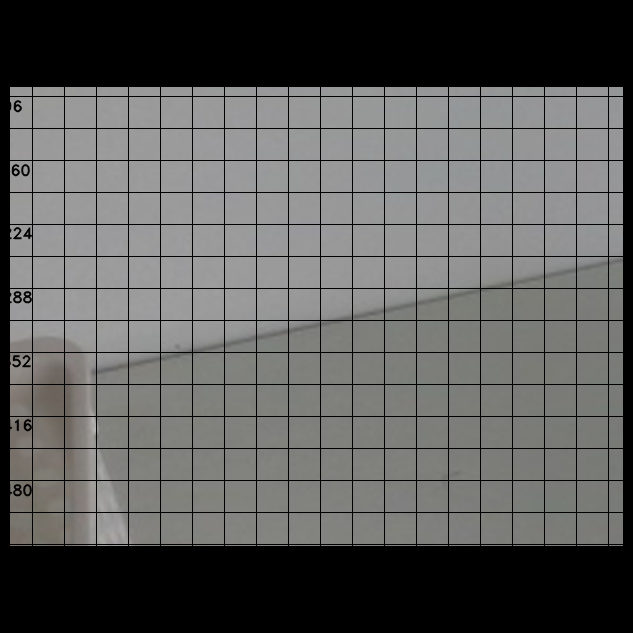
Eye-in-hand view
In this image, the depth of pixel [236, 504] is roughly 54.8 cm.
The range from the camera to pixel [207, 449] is 57.7 cm.
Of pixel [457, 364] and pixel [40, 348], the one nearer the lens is pixel [40, 348].
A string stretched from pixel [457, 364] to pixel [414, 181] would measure 9.2 cm.
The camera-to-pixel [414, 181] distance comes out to 57.4 cm.
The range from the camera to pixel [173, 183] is 55.9 cm.
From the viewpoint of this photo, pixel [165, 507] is 55.5 cm away.
